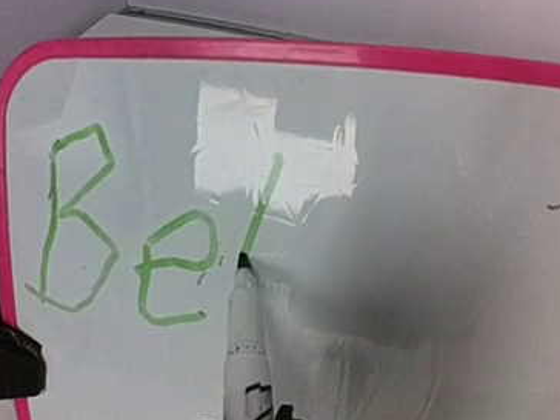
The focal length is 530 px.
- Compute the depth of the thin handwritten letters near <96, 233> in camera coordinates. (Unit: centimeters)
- 15.7 centimeters
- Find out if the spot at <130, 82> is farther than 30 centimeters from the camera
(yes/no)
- no
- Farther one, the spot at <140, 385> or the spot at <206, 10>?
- the spot at <206, 10>
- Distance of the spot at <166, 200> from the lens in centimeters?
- 15.0 centimeters
